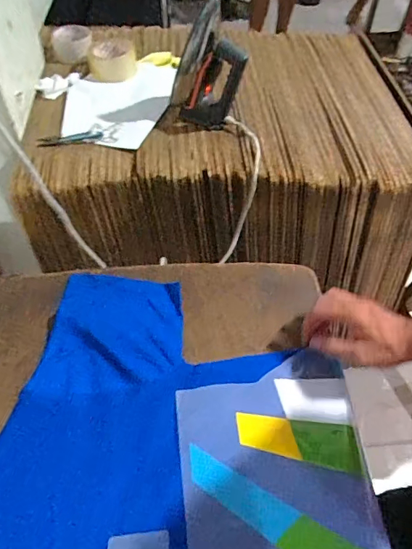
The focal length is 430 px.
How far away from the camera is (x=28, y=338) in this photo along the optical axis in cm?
59.4

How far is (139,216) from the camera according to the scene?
81.5cm

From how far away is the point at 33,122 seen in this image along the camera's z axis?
0.806 meters

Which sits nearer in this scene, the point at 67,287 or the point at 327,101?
the point at 67,287

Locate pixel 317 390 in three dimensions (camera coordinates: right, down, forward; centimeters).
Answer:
(14.1, 14.7, 54.3)

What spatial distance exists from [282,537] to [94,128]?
696 millimetres

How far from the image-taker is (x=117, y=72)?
0.958 m

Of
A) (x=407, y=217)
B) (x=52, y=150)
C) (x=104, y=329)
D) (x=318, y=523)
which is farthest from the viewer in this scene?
(x=407, y=217)

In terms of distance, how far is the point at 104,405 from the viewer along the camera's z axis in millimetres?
524

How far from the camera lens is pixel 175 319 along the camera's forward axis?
0.597 m

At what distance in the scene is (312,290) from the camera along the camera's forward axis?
63.6cm

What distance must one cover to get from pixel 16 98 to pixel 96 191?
240 mm

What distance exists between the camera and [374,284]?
101.9 cm

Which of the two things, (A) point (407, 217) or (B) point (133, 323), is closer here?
(B) point (133, 323)

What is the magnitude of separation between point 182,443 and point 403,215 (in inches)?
24.76

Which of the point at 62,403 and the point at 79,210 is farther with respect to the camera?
the point at 79,210

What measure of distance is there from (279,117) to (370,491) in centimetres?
68.2

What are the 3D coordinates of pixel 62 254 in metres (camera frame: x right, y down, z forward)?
(-0.286, -0.040, 0.846)

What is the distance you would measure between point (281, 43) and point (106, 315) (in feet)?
2.735

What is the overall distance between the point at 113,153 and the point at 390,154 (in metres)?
0.516

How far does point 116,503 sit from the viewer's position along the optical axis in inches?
18.24

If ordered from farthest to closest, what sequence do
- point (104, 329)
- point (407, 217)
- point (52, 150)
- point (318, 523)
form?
point (407, 217) → point (52, 150) → point (104, 329) → point (318, 523)

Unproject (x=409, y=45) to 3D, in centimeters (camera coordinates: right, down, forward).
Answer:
(107.7, -121.4, 225.0)
